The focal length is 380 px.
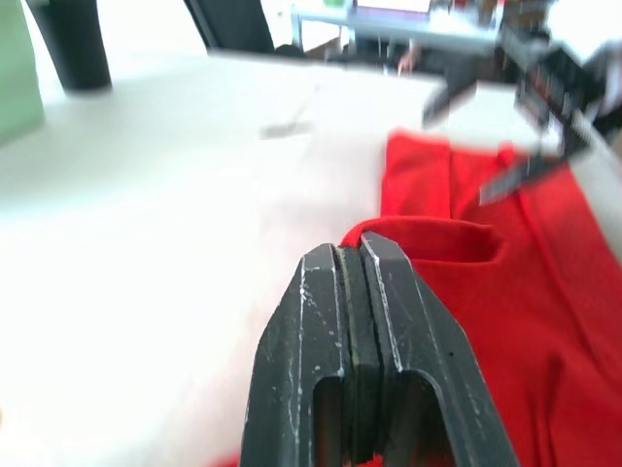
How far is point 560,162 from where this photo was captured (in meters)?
0.241

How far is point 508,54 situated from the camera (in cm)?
25.6

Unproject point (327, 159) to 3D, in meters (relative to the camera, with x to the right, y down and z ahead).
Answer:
(0.012, -0.062, 0.326)

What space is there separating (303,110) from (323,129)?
0.058 m

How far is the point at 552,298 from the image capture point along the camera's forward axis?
198 mm

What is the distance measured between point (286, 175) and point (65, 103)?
27.6 cm

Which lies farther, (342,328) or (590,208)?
(590,208)

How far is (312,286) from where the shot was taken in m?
0.070

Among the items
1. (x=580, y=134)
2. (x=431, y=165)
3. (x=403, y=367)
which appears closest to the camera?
(x=403, y=367)

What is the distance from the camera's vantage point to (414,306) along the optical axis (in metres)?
0.065

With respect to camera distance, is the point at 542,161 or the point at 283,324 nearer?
the point at 283,324

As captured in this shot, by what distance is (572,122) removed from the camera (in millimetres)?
229

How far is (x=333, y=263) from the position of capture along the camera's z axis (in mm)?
76

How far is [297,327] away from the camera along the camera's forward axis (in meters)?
0.062

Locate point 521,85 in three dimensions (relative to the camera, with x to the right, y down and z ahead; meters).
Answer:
(0.138, -0.097, 0.250)

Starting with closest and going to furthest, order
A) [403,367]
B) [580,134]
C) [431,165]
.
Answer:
1. [403,367]
2. [580,134]
3. [431,165]

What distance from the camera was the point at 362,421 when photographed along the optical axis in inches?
2.36

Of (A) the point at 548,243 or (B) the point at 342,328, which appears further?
(A) the point at 548,243

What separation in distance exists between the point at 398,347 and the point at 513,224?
23.3 centimetres

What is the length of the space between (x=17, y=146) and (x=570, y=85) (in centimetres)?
40.5

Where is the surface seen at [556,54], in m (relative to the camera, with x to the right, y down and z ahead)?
(0.148, -0.108, 0.230)

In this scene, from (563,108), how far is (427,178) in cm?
9.9

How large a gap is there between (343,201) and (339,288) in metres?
0.201
